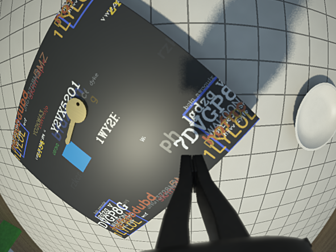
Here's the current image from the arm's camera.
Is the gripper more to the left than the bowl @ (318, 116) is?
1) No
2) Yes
2) Yes
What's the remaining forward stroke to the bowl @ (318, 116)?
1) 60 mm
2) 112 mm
1) 60 mm
